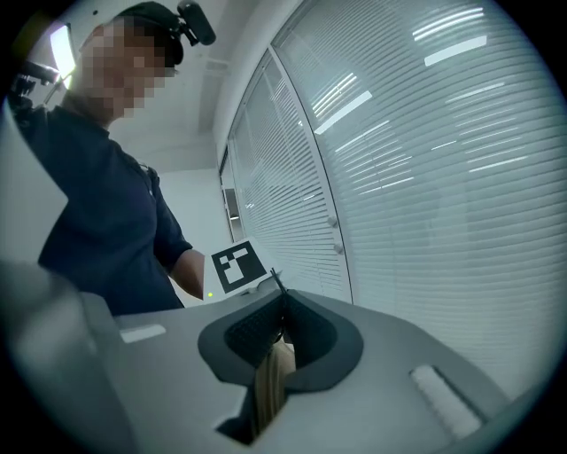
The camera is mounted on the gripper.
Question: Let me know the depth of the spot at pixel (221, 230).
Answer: 216.1 cm

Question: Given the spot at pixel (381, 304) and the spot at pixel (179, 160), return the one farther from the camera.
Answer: The spot at pixel (179, 160)

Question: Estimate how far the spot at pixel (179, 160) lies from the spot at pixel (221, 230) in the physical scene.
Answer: 147.7 cm

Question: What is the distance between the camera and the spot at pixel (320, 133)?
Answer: 43.1 cm

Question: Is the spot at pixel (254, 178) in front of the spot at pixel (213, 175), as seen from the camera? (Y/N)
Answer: Y

